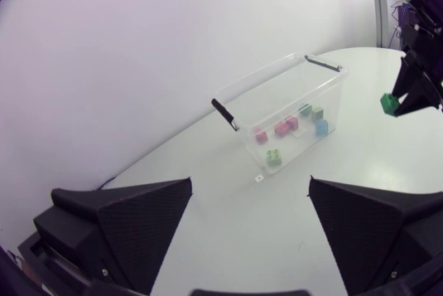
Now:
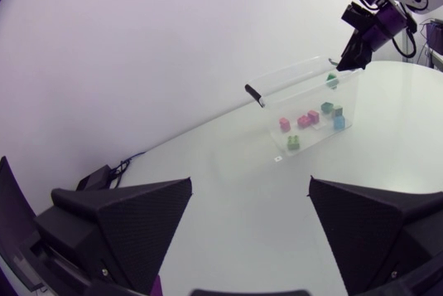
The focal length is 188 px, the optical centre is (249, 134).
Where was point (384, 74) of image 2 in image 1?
[358, 63]
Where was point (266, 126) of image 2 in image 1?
[239, 137]
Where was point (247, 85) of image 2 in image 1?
[214, 101]
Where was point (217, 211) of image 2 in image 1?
[204, 246]
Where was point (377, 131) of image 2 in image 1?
[363, 132]
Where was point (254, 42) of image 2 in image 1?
[216, 41]
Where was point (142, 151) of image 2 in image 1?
[111, 177]
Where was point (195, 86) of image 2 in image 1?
[156, 99]
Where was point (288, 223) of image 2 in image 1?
[283, 251]
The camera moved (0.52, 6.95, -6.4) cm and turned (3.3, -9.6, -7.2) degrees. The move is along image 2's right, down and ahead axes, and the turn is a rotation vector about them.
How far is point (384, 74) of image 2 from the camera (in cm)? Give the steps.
Match in image 1: (358, 63)
Lens distortion: too large to triangulate
Depth ≈ 68.6 cm
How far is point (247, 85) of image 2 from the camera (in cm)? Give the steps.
Match in image 1: (214, 101)
Lens distortion: small
Without the rotation = (214, 101) rotated by (-3.3, 9.6, 7.2) degrees = (250, 110)
Disparity in y = 110 − 85 = 25 px
Pixels from centre = 110 − 134 = -24 px
Depth = (focal length × move down − pixels from centre × move ahead) ÷ disparity = (188 × 6.95 − (-24) × (-6.4)) ÷ 25 = (1306.6 − 153.6) ÷ 25 = 1153 ÷ 25 = 46.1 cm
